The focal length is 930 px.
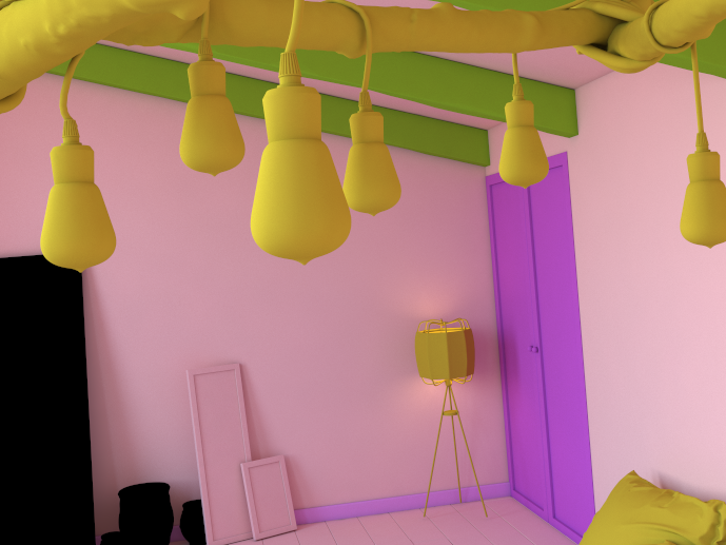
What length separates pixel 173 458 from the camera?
7080 millimetres

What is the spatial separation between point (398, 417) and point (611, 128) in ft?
10.3

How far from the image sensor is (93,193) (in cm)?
131

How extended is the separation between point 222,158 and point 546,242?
5.15 m

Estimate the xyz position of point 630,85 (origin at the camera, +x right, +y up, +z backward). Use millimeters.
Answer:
(1434, 999, -4942)

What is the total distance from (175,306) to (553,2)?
4229mm

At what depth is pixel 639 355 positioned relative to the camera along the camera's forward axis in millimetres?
5119

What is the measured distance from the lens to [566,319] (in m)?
6.14

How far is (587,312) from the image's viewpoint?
5756 millimetres

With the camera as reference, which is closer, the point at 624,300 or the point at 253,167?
the point at 624,300

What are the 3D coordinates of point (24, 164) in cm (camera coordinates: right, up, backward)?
(-247, 79, -688)

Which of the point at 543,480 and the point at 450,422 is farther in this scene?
the point at 450,422

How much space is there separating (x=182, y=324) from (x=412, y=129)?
90.9 inches

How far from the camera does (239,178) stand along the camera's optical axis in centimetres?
715

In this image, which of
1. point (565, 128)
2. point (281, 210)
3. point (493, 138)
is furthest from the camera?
point (493, 138)

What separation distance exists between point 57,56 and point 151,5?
0.87 feet

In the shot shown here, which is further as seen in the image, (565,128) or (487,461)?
(487,461)

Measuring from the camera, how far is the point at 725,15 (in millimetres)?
1444

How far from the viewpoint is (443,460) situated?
7.45 m

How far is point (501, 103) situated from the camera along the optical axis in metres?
5.57

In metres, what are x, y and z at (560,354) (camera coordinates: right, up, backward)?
(1.33, -0.55, -6.30)

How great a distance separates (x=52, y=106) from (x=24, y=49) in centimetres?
604

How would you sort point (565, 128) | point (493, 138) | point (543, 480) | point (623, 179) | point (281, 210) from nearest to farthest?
point (281, 210) < point (623, 179) < point (565, 128) < point (543, 480) < point (493, 138)
